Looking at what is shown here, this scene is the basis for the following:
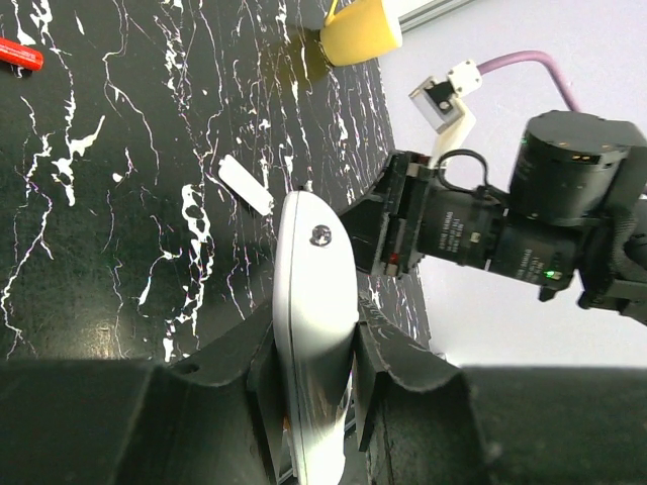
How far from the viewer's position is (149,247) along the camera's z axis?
0.251 metres

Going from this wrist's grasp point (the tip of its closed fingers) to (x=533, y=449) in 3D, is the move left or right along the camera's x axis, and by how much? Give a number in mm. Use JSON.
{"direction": "right", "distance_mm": 18}

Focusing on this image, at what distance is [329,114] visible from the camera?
0.549 m

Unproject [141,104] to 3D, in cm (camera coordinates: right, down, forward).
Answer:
(-12.6, -9.7, 26.8)

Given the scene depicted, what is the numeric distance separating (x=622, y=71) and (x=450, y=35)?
0.329 metres

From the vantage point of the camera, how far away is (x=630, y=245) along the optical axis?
249 millimetres

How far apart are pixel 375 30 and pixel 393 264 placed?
1.242 ft

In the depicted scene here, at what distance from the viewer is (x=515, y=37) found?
2.547 ft

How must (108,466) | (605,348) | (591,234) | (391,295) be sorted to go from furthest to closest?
(605,348)
(391,295)
(591,234)
(108,466)

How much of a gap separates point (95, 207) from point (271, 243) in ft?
0.548

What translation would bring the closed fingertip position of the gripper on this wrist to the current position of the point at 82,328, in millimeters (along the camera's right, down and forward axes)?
(-126, 24, 56)

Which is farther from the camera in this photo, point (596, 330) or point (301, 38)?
point (596, 330)

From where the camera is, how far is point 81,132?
0.741 feet

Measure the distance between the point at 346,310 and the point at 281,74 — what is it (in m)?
0.416

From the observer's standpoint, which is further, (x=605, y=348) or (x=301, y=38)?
(x=605, y=348)

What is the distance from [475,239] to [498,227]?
0.018m

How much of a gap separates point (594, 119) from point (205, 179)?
0.269 meters

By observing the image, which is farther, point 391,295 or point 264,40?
point 391,295

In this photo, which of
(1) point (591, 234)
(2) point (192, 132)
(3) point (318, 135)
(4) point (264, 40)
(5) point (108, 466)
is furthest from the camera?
(3) point (318, 135)

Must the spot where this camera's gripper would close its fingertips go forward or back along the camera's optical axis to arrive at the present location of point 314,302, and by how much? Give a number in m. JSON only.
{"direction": "back", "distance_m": 0.055}

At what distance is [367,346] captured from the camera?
3.52 inches

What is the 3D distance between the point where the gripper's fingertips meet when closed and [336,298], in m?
0.053

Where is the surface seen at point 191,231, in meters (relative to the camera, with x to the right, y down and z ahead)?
(-0.097, -0.010, 0.286)

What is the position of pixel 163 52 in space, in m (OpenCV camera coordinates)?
(-0.123, -0.147, 0.296)

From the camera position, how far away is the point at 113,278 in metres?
0.226

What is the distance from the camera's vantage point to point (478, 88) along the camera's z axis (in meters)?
0.804

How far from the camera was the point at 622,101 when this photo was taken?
688 mm
